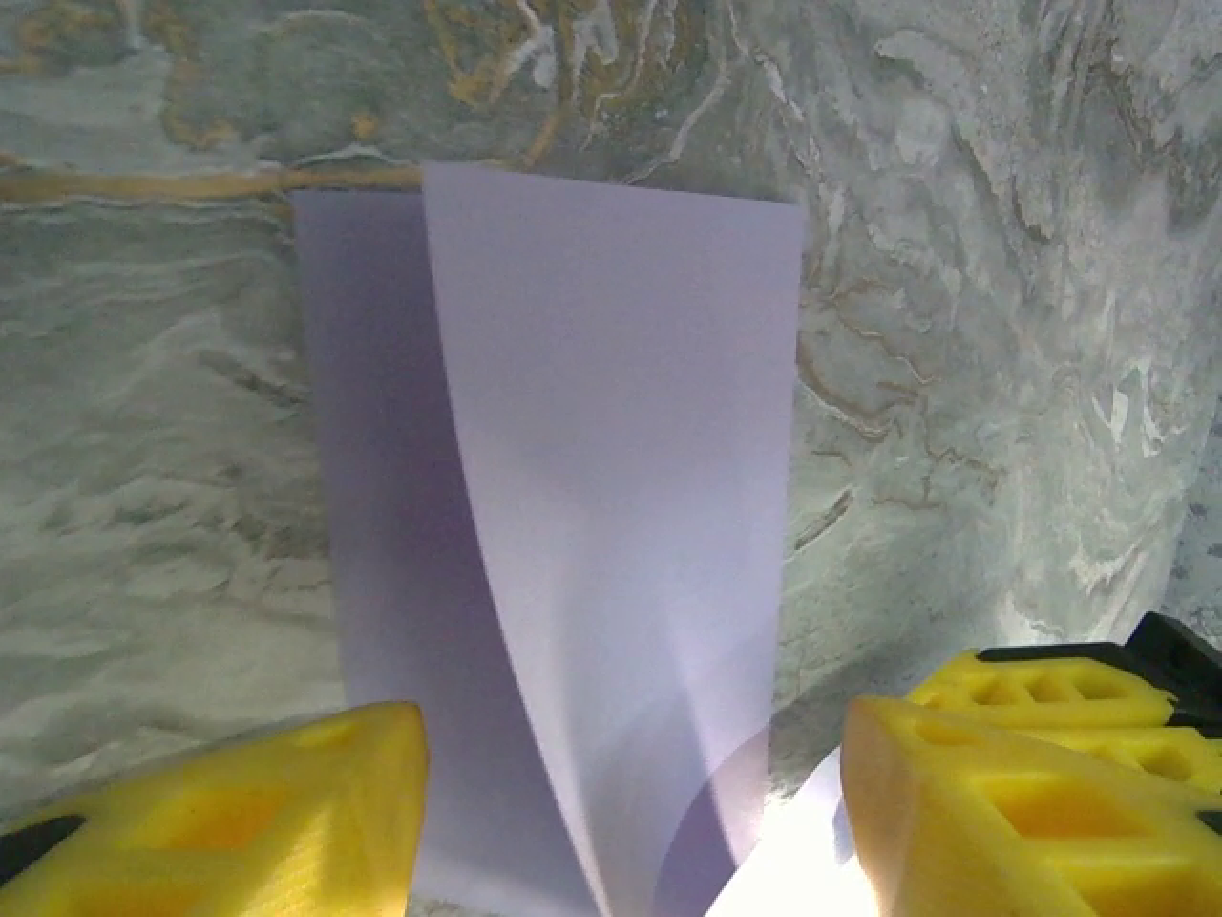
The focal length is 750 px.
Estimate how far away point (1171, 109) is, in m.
0.286
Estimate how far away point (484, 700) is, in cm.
12.0
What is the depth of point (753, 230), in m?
0.138
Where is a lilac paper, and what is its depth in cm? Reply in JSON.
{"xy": [621, 319], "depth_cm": 11.9}
